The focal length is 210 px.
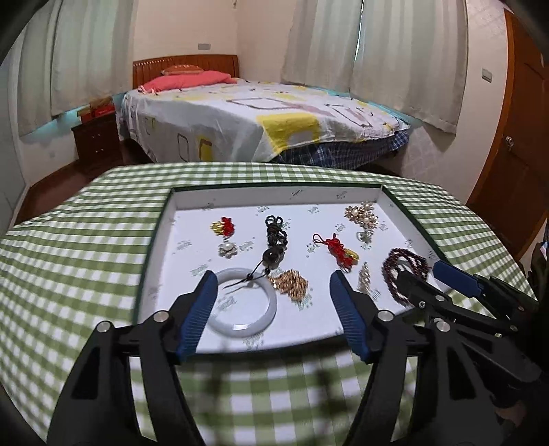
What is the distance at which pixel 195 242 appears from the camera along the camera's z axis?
0.23m

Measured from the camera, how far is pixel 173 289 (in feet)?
0.59

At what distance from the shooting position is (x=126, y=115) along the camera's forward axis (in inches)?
54.39

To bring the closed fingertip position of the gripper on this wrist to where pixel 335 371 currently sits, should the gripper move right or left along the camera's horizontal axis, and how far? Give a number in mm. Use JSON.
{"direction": "right", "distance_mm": 50}

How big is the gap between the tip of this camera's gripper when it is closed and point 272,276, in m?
0.08

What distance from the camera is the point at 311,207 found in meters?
0.31

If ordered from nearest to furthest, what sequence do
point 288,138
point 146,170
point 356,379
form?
point 356,379, point 146,170, point 288,138

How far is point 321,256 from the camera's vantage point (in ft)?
0.77

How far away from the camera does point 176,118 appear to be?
0.69m

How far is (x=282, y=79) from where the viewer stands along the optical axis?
72.20 inches

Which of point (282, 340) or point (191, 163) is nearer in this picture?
point (282, 340)

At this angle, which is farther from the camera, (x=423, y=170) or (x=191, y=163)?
(x=423, y=170)

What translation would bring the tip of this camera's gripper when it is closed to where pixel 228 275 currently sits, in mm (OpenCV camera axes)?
(-44, 17, 66)

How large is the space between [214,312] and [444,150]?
1778mm

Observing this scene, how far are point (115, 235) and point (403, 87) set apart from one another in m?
1.75

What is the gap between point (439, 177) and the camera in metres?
1.27

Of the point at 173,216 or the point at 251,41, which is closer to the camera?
the point at 173,216

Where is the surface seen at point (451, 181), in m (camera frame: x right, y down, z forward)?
(1.381, -0.317, 1.207)

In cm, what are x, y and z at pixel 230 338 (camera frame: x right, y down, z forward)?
(-3.6, 9.6, 15.3)

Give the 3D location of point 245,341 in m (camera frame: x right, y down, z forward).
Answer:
(-0.024, 0.098, 0.153)

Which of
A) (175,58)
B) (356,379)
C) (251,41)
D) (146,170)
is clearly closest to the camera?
(356,379)

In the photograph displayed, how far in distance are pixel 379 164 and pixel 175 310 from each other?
1883 mm

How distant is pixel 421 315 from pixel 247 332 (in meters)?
0.18

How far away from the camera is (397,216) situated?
286 mm

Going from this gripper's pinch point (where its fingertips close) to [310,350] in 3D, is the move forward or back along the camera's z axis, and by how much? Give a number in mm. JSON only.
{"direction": "forward", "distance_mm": 21}

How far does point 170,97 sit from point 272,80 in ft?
4.95

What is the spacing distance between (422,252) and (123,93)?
2.45m
